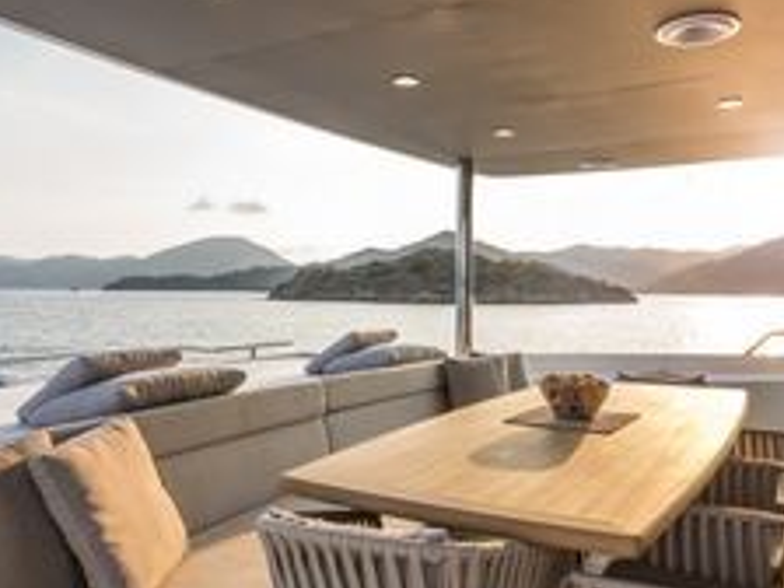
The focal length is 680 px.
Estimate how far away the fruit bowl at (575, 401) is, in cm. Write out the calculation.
Endpoints: (539, 388), (611, 388)
Physical span ≈ 25.6 cm
Apparent span = 611 − 539 = 72 px
Distance = focal length × physical span / apparent span = 680 × 25.6 / 72 = 241.8 cm
